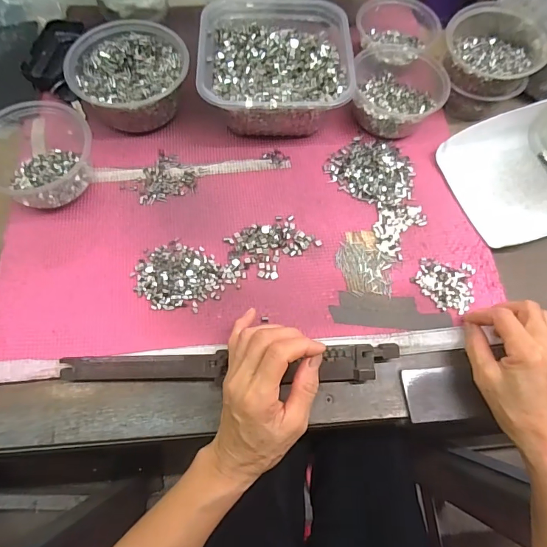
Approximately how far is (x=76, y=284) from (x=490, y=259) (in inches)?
17.25

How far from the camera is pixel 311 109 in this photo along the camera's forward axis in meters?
0.453

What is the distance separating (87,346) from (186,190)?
198 millimetres

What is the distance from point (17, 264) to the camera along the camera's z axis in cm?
42.5

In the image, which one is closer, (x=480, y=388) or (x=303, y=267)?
(x=480, y=388)

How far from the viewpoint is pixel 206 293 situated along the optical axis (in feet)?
1.386

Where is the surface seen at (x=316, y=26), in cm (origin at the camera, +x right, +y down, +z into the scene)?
(5.4, -30.7, 51.3)

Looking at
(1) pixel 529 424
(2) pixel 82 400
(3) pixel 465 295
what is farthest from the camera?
(3) pixel 465 295

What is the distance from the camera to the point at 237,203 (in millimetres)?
471

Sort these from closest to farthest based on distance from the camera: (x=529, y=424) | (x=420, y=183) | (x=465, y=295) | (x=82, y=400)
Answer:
(x=529, y=424) < (x=82, y=400) < (x=465, y=295) < (x=420, y=183)

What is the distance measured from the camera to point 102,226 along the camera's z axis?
452mm

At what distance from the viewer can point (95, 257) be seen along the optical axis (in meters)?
0.436

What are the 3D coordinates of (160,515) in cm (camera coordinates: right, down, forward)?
(-9.3, 19.8, 33.8)

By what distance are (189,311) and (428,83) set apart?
410mm

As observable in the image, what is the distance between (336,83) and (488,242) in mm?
244

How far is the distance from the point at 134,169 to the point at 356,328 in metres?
0.313

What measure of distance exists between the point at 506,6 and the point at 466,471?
713 millimetres

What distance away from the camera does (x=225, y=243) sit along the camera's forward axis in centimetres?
44.7

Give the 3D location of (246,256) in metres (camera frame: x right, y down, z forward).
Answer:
(-0.029, -0.018, 0.440)

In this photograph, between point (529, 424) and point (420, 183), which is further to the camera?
point (420, 183)

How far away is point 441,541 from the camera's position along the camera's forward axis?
0.810 meters

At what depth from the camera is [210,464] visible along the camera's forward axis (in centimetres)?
34.6

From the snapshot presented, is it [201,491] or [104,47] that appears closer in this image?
[201,491]
